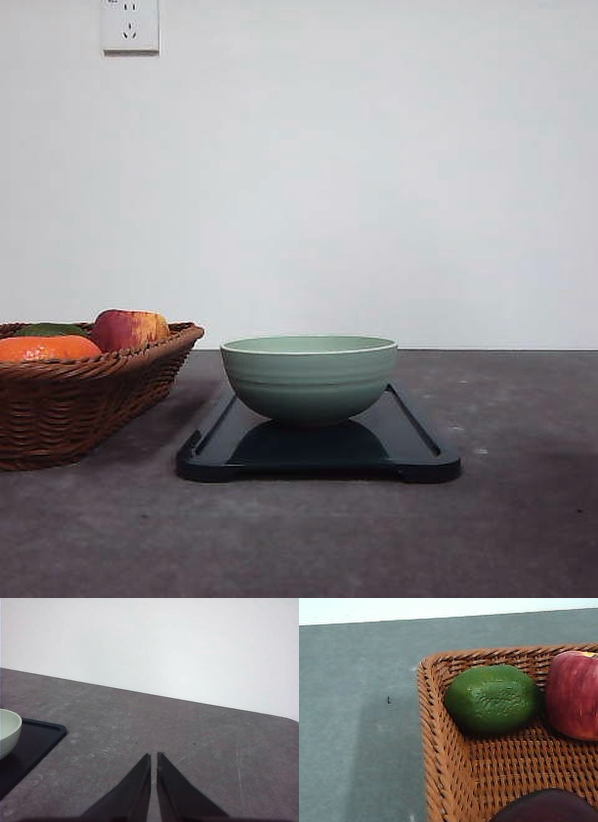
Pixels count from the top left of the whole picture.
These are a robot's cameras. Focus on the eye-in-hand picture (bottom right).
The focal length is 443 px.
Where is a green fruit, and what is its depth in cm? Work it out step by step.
Position in the image: (491, 699)
Endpoints: (454, 717), (532, 679)
Size in pixels = sqrt((532 - 454)^2 + (717 - 679)^2) = 87 px
True size ≈ 7.3 cm
Depth = focal length * true size / size in pixels = 443 * 7.3 / 87 = 37.2 cm
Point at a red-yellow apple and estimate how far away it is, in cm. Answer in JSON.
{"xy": [593, 694], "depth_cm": 33.0}
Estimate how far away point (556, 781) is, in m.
0.331
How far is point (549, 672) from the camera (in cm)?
36.1
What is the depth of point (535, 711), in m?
0.371
